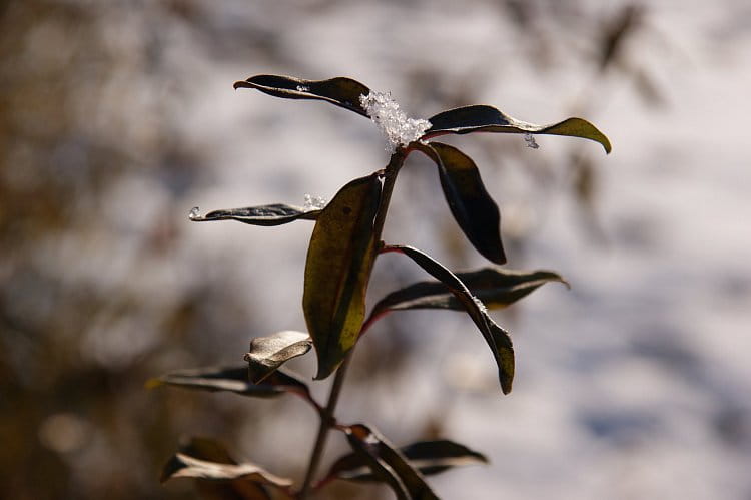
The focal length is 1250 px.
If I'm looking through this camera, how far away is the clump of snow at [393, 120]? (Unit: mm) Just the number.
Answer:
258
Need to know the nearer one: the spot at pixel [495, 296] or the spot at pixel [370, 224].
Answer:
spot at pixel [370, 224]
How far is the clump of snow at [393, 120] located from the leaf at [340, 271]? (Unit: mm) Just the number.
Answer:
36
Straight-line distance, the spot at pixel [370, 224] to the spot at pixel [495, 296]? (Unit: mm) Just the number.
Answer:
57
